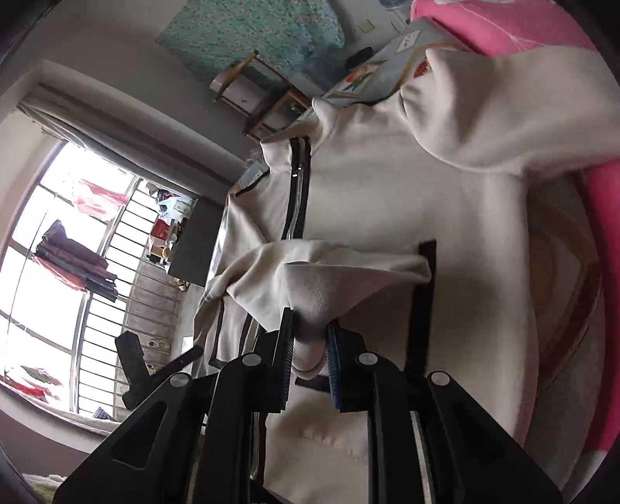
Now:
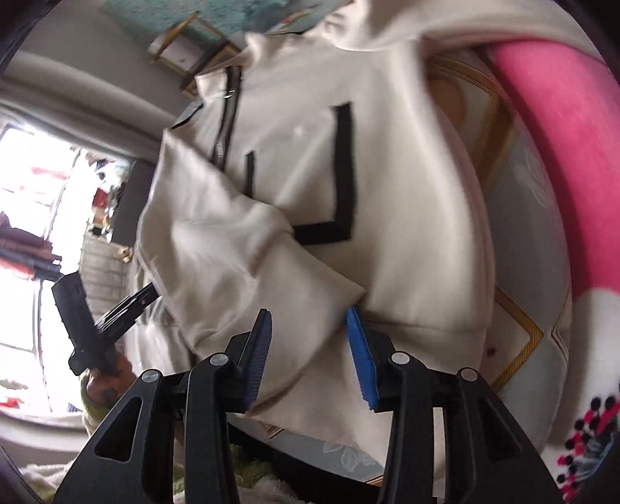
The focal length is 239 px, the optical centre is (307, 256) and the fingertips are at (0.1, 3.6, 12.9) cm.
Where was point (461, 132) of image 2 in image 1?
[541, 319]
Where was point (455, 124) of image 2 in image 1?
[537, 309]
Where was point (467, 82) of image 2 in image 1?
[562, 244]
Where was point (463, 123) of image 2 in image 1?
[546, 306]
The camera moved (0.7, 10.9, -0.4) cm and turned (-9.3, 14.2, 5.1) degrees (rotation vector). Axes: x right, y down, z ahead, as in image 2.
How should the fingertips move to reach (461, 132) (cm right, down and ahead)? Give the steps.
Same point in image 1: (541, 319)
Lens distortion: too large to triangulate
Depth by eye ≈ 14.2 cm
Right of the camera ≈ 12.3 cm
Down from the camera ≈ -9.9 cm
Offset = (right, down, depth) − fingertips = (12.3, -9.9, 14.2) − (0.1, 3.6, 12.9) = (12.2, -13.5, 1.3) cm
If I closed now, would that point be between the fingertips? no
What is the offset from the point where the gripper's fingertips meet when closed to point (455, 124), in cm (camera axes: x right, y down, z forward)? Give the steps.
Same point in image 1: (537, 309)
Lens distortion: too large to triangulate
Depth by eye ≈ 14.5 cm
Right of the camera ≈ 12.1 cm
Down from the camera ≈ -10.8 cm
Offset = (right, down, depth) − fingertips = (12.1, -10.8, 14.5) − (0.1, 3.6, 12.9) = (12.0, -14.4, 1.6) cm
If I closed now, would that point be between the fingertips? no
